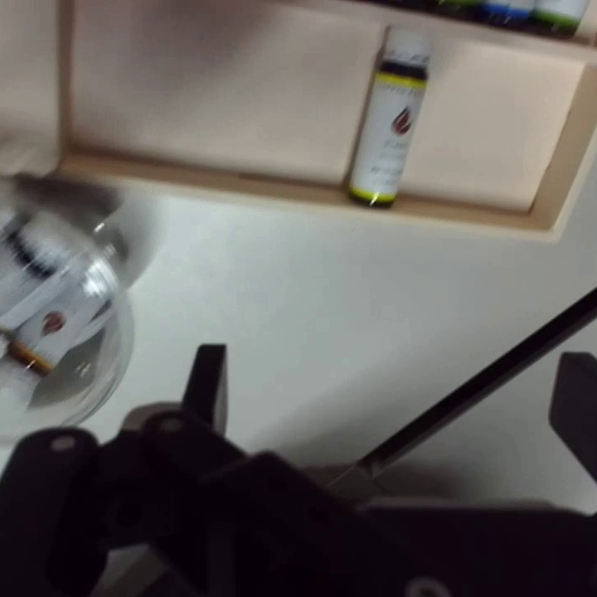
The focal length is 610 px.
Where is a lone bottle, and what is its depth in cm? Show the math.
Pixel: (389, 132)
Edges: (365, 111), (416, 123)
Apparent size = sqrt((416 - 365)^2 + (123 - 111)^2) = 52 px
True size ≈ 2.5 cm
Depth = focal length * true size / apparent size = 610 * 2.5 / 52 = 29.3 cm
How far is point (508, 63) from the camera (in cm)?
29.1
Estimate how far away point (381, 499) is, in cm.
40.6
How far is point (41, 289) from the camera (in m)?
0.26
